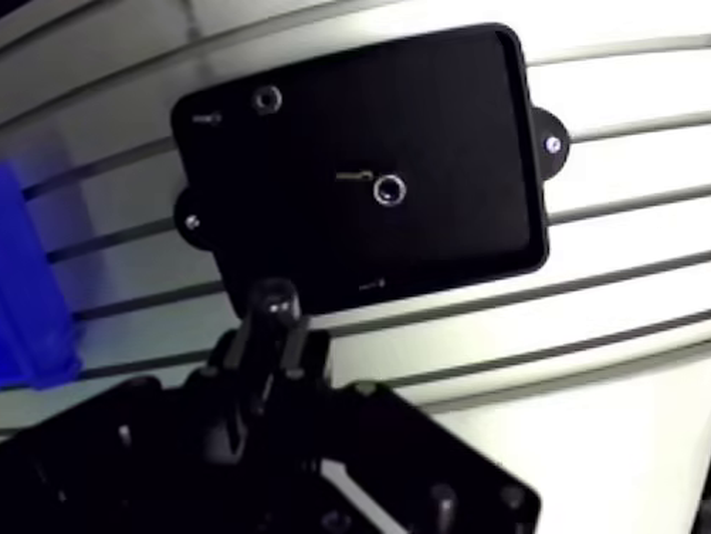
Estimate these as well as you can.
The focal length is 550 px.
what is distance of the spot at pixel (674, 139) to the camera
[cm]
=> Approx. 29.7 centimeters.
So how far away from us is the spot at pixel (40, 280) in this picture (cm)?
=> Approx. 34.0 centimeters.
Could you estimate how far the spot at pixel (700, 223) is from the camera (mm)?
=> Approx. 319 millimeters.
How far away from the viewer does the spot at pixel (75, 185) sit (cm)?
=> Approx. 32.9 centimeters.
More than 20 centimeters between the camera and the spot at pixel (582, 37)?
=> Yes.
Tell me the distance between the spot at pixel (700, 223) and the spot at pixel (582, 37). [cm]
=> Approx. 15.4 centimeters.
